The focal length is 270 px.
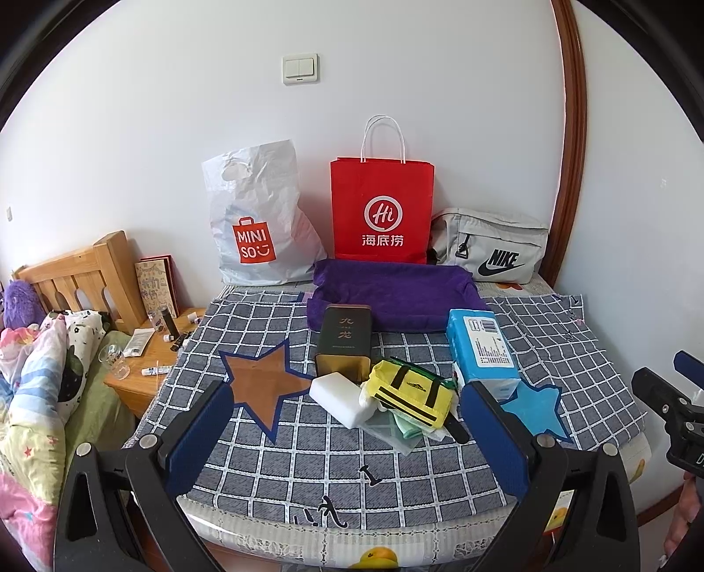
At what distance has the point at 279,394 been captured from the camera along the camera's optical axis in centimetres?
38.0

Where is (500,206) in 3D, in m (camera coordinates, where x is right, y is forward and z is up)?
(0.453, 0.675, 0.296)

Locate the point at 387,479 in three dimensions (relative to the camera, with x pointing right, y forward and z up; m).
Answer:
(0.049, 0.278, -0.210)

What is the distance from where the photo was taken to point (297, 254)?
569mm

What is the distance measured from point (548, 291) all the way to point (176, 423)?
0.85m

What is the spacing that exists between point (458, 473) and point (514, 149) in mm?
799

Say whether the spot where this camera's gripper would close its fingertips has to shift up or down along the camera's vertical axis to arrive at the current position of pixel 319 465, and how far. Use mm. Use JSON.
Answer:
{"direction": "down", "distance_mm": 162}

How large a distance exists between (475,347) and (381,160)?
1.445 feet

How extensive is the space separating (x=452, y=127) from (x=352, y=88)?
10.79 inches

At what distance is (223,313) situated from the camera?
1.737 ft

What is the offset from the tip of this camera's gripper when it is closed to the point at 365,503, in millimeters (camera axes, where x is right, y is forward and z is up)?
(21, 120, -191)

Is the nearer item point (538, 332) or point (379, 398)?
point (379, 398)

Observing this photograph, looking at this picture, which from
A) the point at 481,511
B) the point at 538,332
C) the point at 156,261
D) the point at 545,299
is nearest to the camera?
the point at 481,511

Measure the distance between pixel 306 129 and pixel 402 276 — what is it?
44.4cm

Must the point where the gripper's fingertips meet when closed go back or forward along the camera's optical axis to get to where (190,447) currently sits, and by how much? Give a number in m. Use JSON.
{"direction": "back", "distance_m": 0.062}

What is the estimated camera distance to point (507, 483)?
6.1cm

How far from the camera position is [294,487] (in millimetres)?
266

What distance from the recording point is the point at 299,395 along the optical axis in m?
0.38

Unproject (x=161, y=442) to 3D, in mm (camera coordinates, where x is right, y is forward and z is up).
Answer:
(-59, 62, -43)

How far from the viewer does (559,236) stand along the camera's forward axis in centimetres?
67.5

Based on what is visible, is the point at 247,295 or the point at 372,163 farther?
the point at 247,295

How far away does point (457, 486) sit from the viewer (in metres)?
0.26

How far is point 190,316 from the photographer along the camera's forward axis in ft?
2.56

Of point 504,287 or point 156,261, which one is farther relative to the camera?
point 156,261

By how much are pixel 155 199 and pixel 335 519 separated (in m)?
0.92

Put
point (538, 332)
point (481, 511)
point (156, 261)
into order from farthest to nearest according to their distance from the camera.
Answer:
point (156, 261), point (538, 332), point (481, 511)

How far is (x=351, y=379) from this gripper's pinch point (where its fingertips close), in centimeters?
28.0
